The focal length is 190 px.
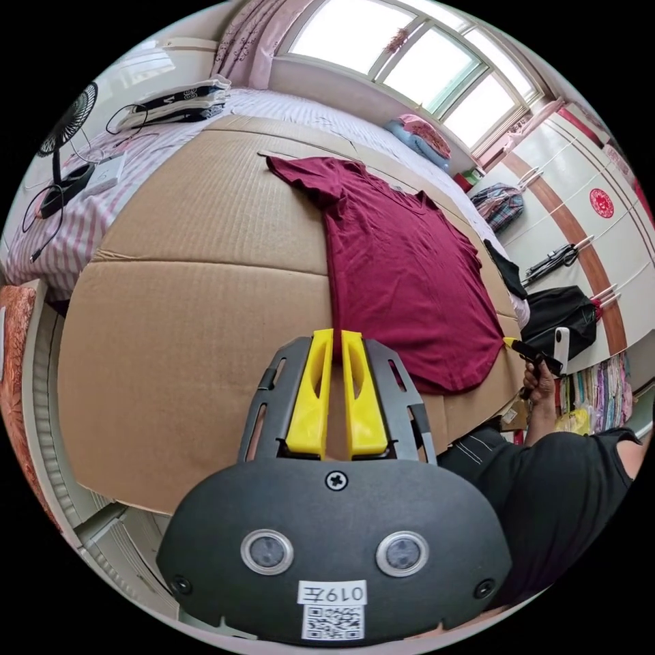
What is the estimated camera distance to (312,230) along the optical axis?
0.29m

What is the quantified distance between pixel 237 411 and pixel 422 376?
26.5cm

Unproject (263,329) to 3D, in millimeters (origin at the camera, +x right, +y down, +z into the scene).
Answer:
(-75, -4, 210)

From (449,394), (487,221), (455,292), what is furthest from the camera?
(487,221)

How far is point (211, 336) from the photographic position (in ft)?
0.60

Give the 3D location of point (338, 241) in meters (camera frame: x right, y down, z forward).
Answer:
(0.015, -0.152, 0.299)

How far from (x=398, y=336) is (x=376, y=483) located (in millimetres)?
261

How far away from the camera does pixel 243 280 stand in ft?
0.72

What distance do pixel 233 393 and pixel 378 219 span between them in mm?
434

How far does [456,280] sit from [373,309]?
13.14 inches

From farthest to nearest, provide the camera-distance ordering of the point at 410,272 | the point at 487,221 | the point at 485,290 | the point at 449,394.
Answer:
the point at 487,221, the point at 485,290, the point at 410,272, the point at 449,394

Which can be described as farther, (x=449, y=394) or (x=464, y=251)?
(x=464, y=251)

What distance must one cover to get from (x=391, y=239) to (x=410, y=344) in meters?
0.23

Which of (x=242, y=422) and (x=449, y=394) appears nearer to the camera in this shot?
(x=242, y=422)

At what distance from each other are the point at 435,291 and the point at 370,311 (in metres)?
0.20

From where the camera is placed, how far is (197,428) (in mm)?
151

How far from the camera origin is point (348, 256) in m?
0.30

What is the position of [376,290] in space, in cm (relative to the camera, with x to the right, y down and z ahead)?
(7.6, -6.8, 29.8)

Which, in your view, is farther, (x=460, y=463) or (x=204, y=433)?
(x=460, y=463)

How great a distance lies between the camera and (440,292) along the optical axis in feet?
1.25

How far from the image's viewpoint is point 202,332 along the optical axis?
182 millimetres

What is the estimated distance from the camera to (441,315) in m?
0.35

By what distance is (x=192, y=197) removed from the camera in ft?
0.74
